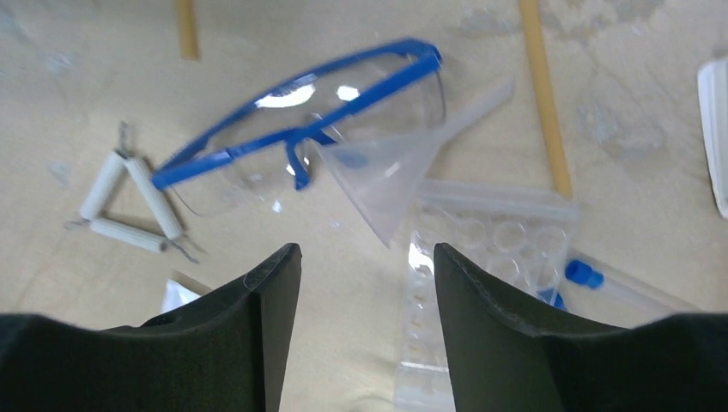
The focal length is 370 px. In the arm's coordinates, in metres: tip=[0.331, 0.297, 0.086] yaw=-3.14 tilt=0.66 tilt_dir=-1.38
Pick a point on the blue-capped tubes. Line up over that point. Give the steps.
Blue-capped tubes: pixel (584, 275)
Where the gripper would land: (385, 207)
Offset right in the image ≈ 0.112 m
Offset up in the image ≈ -0.033 m
Image right, in the arm's axes = (cos(yaw), sin(yaw)) = (cos(-3.14), sin(-3.14)) = (-1.000, -0.002)
Image up, in the arm's axes = (-sin(yaw), cos(yaw)) = (0.002, -1.000)
Move = offset right × image right + offset up × image up = 0.112 × (-1.000, -0.002) + (-0.033) × (0.002, -1.000) = (-0.112, 0.033) m
Goal = tip + move = (0.331, 0.297) + (-0.112, 0.033) = (0.219, 0.330) m
Distance to move = √((-0.112)² + 0.033²) = 0.117 m
Lined up before the move (within 0.02 m)? 0.117 ≥ 0.02, so no
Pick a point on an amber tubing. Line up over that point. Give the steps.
Amber tubing: pixel (542, 94)
Where the gripper would land: (385, 207)
Offset right in the image ≈ 0.080 m
Offset up in the image ≈ 0.063 m
Image right, in the arm's axes = (cos(yaw), sin(yaw)) = (cos(-3.14), sin(-3.14)) = (-1.000, -0.002)
Image up, in the arm's axes = (-sin(yaw), cos(yaw)) = (0.002, -1.000)
Move = offset right × image right + offset up × image up = 0.080 × (-1.000, -0.002) + 0.063 × (0.002, -1.000) = (-0.080, -0.063) m
Goal = tip + move = (0.331, 0.297) + (-0.080, -0.063) = (0.251, 0.234) m
Distance to move = √((-0.080)² + (-0.063)²) = 0.102 m
Lined up before the move (within 0.02 m)? 0.102 ≥ 0.02, so no
